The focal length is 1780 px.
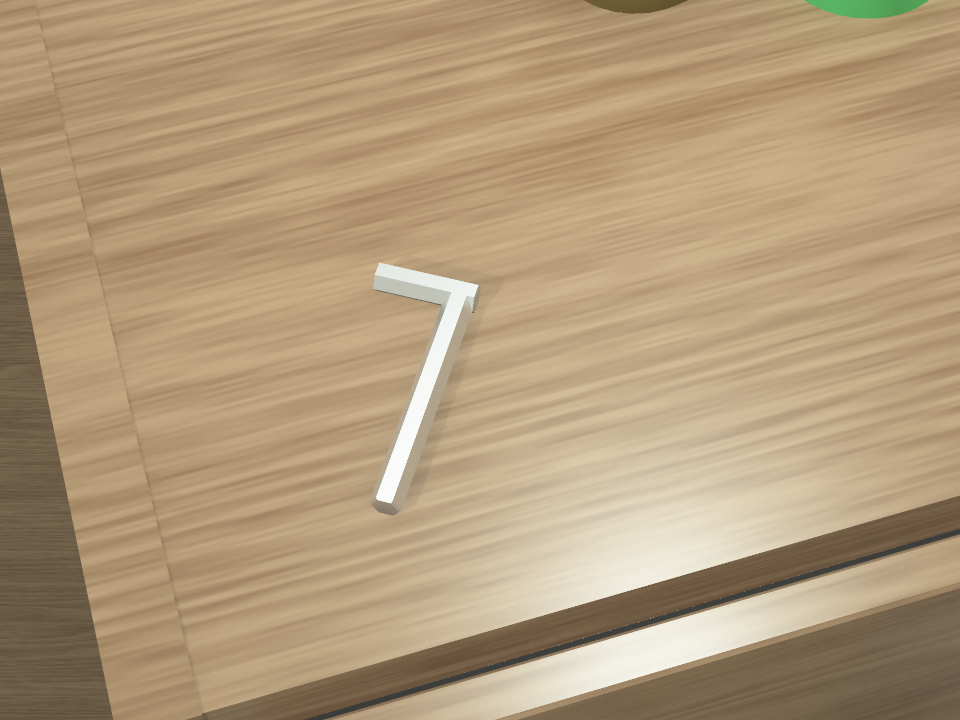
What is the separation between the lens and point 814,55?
0.444 meters

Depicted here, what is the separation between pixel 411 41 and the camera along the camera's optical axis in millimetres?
448

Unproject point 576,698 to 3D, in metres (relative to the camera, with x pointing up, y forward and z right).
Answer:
(-0.070, 0.370, 0.020)

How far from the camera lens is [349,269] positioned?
0.408 meters

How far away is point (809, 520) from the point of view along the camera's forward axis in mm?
371

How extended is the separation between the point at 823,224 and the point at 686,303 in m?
0.040

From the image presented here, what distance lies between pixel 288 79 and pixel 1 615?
1259 mm

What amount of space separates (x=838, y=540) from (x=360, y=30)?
17.9 cm

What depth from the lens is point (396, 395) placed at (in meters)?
0.389

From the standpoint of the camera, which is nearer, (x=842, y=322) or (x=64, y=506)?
(x=842, y=322)

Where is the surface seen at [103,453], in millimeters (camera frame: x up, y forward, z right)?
(-20, 381, -81)

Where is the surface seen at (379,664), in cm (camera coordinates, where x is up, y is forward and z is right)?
(-6.1, 35.5, -2.0)

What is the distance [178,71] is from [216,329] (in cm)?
8.0

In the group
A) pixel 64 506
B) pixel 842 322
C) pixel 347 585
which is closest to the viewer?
pixel 347 585

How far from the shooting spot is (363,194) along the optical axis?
16.56 inches

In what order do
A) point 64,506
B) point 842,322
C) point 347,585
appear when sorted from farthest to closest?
point 64,506 > point 842,322 > point 347,585

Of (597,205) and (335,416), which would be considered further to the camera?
(597,205)

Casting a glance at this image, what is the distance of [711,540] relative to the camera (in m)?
0.368

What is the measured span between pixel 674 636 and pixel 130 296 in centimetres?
14.4

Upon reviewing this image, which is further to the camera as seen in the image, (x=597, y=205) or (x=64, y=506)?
(x=64, y=506)

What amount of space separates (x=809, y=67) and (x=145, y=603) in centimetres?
21.0

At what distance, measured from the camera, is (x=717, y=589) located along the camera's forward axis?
375 mm

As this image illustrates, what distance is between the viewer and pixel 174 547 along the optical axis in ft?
1.210
